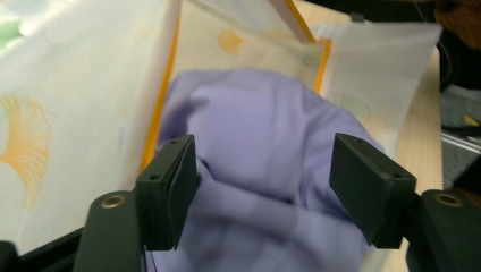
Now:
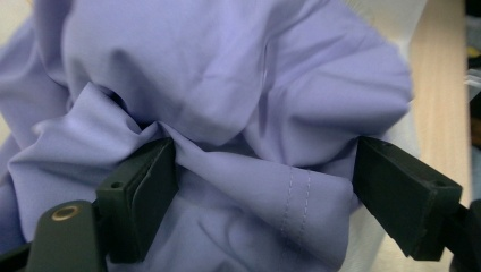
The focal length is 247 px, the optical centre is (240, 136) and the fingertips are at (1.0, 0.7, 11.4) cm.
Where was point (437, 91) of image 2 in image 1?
[419, 172]
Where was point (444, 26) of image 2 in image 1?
[424, 122]
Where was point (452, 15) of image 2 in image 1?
[431, 113]
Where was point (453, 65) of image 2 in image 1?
[431, 150]
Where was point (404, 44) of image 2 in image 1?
[394, 137]
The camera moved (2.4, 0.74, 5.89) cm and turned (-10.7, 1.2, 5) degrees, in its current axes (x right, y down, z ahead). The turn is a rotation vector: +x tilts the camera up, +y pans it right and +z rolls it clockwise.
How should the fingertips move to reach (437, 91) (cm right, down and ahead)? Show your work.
Match in image 1: (419, 172)
Lens distortion: small
Without the rotation = (419, 172) rotated by (10.7, -1.2, -5) degrees = (411, 110)
Shift in x = 411 - 437 = -26 px
Pixels from centre = 411 - 240 = 171 px
Depth = (focal length * move right - pixels from centre * move ahead) / shift = (247 * 2.4 - 171 * 5.89) / (-26) = (592.8 - 1007.19) / (-26) = -414.39 / (-26) = 15.9 cm
Right of the camera ≈ 12.8 cm
Down from the camera ≈ -3.0 cm
From the fingertips = (right, down, depth) - fingertips = (12.8, -3.0, 15.9) - (1.0, 0.7, 11.4) = (11.8, -3.7, 4.5) cm
Would the fingertips close on that exact spot? no
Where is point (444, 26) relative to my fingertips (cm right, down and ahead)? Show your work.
Match in image 1: (424, 122)
Lens distortion: small
Without the rotation = (424, 122) rotated by (10.7, -1.2, -5) degrees = (418, 59)
Shift in y = 59 - 26 = 33 px
Pixels from centre = 59 - 136 = -77 px
Depth = (focal length * move down - pixels from centre * move ahead) / shift = (247 * 0.74 - (-77) * 5.89) / 33 = (182.78 - (-453.53)) / 33 = 636.31 / 33 = 19.3 cm
Right of the camera ≈ 16.1 cm
Down from the camera ≈ -8.7 cm
From the fingertips = (right, down, depth) - fingertips = (16.1, -8.7, 19.3) - (1.0, 0.7, 11.4) = (15.1, -9.4, 7.9) cm
Would the fingertips close on that exact spot? no
